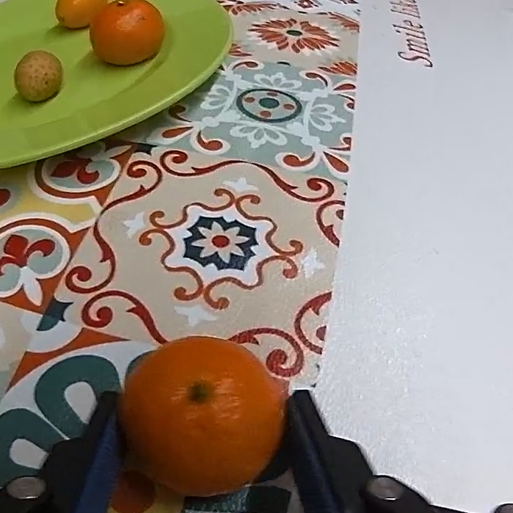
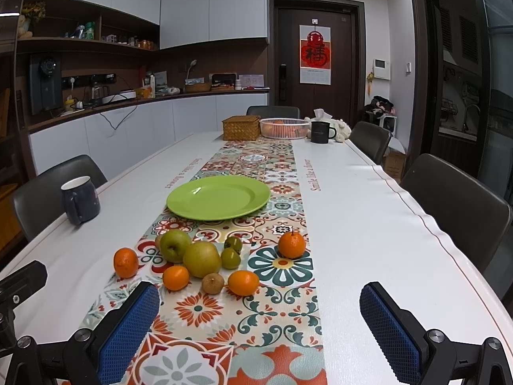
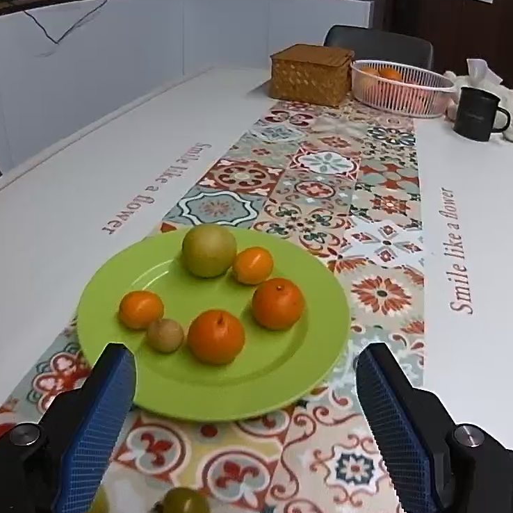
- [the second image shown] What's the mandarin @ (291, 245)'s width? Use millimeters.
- about 40 millimeters
